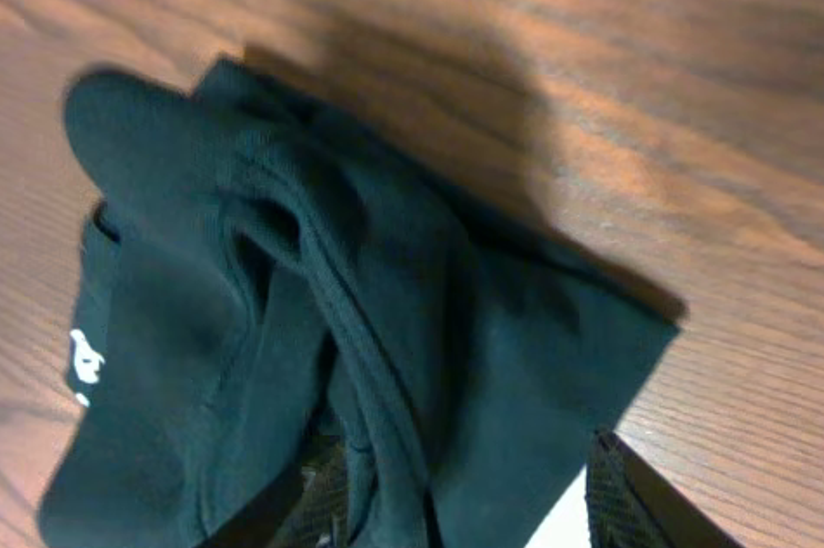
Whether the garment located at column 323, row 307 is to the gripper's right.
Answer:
No.
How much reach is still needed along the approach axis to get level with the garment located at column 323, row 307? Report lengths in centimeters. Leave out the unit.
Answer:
6.8
